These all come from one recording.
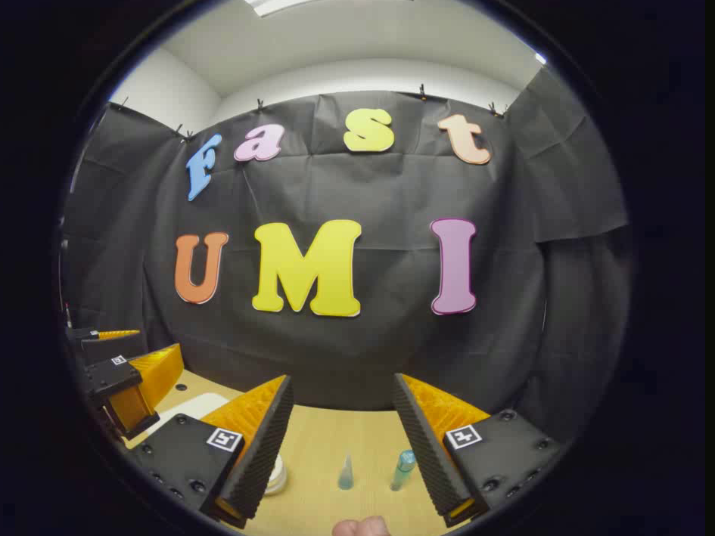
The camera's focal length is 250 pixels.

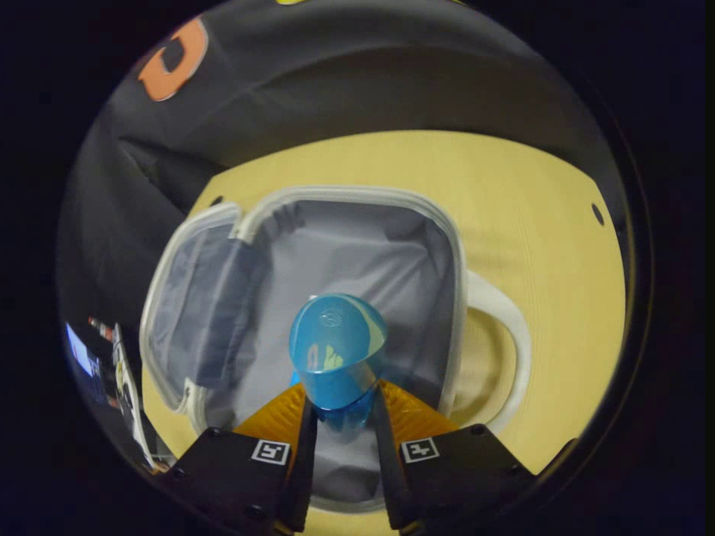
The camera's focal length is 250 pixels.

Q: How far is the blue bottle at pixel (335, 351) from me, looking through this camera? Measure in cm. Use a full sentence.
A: The depth of the blue bottle at pixel (335, 351) is 7.3 cm.
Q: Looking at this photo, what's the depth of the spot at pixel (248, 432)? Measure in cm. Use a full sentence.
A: Looking through the camera, the spot at pixel (248, 432) is about 7.2 cm away.
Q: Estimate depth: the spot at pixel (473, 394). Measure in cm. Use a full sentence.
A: As far as I can tell, the spot at pixel (473, 394) is 21.3 cm from the camera.
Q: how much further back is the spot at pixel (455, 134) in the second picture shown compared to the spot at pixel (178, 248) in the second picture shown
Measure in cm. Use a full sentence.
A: The range offset of the spot at pixel (455, 134) in the second picture shown beyond the spot at pixel (178, 248) in the second picture shown is 6.4 cm.
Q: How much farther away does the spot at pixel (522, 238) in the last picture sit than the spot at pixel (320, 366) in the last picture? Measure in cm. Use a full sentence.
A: Subtracting the depth of the spot at pixel (320, 366) in the last picture from that of the spot at pixel (522, 238) in the last picture gives 20.4 cm.
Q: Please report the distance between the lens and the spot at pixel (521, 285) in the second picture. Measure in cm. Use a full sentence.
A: The depth of the spot at pixel (521, 285) in the second picture is 24.9 cm.
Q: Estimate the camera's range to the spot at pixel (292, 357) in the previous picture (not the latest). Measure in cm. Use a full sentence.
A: The distance between the lens and the spot at pixel (292, 357) in the previous picture (not the latest) is 72.8 cm.
